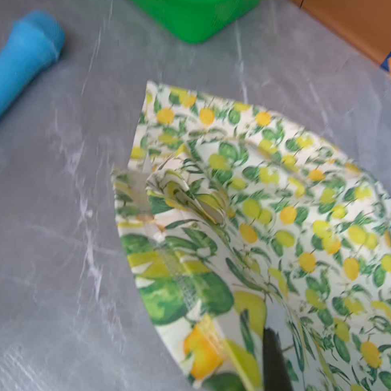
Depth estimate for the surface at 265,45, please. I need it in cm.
~44.9 centimetres

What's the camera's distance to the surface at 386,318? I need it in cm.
~25.6 centimetres

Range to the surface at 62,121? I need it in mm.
~377 millimetres

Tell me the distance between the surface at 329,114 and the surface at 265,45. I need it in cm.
~16.2 centimetres

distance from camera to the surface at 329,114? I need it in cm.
~39.8 centimetres

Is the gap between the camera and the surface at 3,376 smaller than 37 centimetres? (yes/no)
yes

